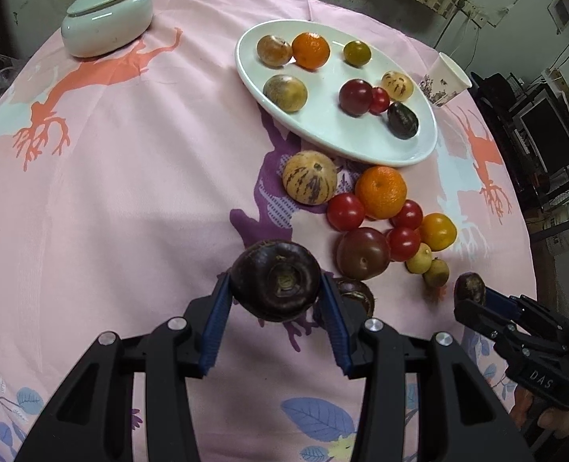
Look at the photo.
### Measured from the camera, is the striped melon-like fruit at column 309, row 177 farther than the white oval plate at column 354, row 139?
no

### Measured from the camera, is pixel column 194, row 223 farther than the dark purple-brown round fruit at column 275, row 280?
yes

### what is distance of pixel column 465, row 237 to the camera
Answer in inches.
~9.5 in

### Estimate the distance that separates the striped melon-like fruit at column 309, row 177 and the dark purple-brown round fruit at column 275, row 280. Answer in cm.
~8.4 cm

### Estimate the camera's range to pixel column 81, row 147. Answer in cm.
~15.1 cm

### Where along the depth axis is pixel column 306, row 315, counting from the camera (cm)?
~16.8 cm

